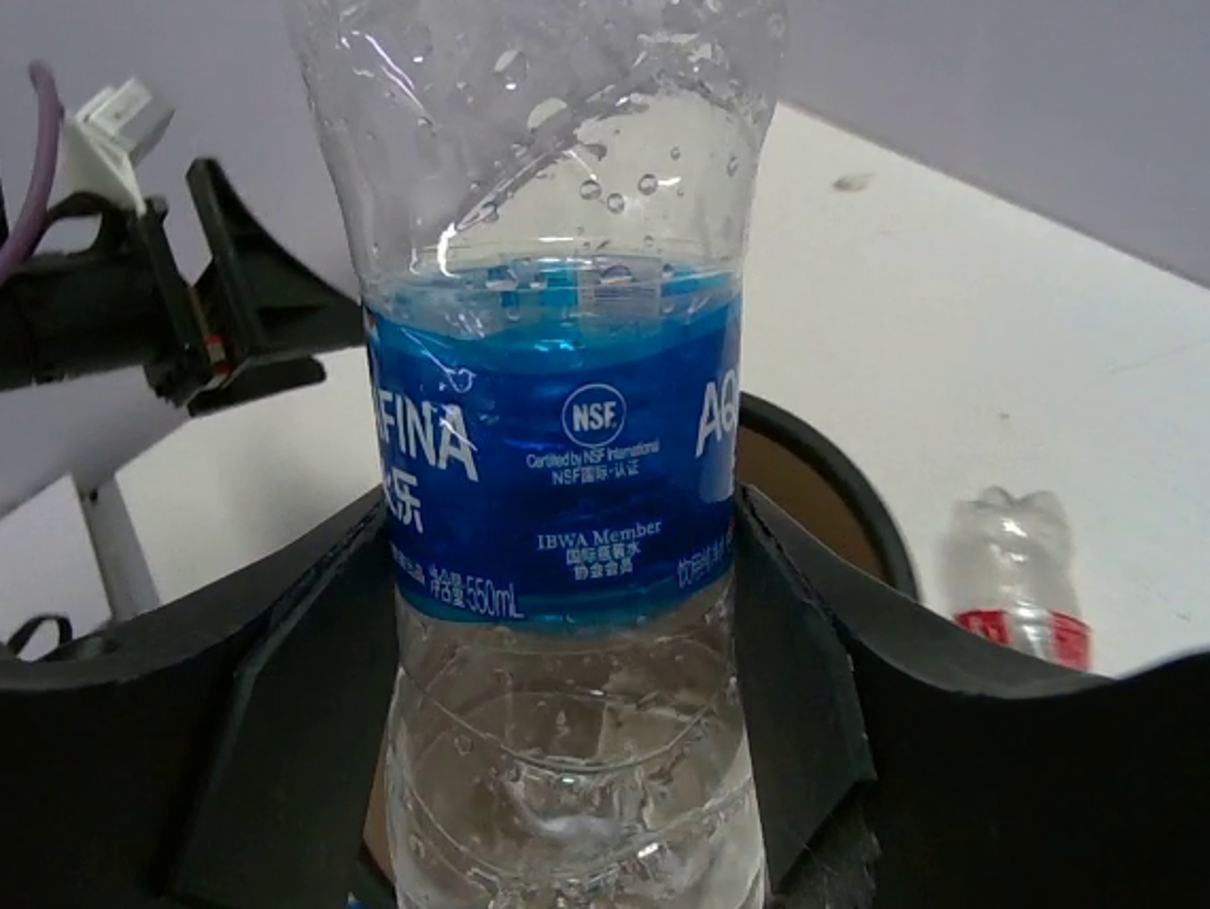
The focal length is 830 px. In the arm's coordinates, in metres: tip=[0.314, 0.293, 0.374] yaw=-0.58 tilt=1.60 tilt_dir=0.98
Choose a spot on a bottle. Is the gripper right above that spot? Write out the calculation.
Bottle: at (555, 466)
Going straight down, the gripper lands at: (572, 504)
Gap right in the image ≈ 0.010 m (measured parallel to the ground, though from here the point appears left of the landing spot)
Gap up in the image ≈ -0.021 m (measured parallel to the ground, though from here the point appears above the landing spot)
Image right, in the arm's axes = (cos(yaw), sin(yaw)) = (cos(-0.58), sin(-0.58)) = (0.836, -0.548)
Image up, in the arm's axes = (-sin(yaw), cos(yaw)) = (0.548, 0.836)
Move = gap right · image right + gap up · image up = 0.010 · (0.836, -0.548) + (-0.021) · (0.548, 0.836) = (-0.003, -0.023) m
Target = tip + move = (0.314, 0.293) + (-0.003, -0.023) = (0.311, 0.270) m
Distance to move = √((-0.003)² + (-0.023)²) = 0.023 m
Lined up (within 0.02 m)? 0.023 ≥ 0.02, so no
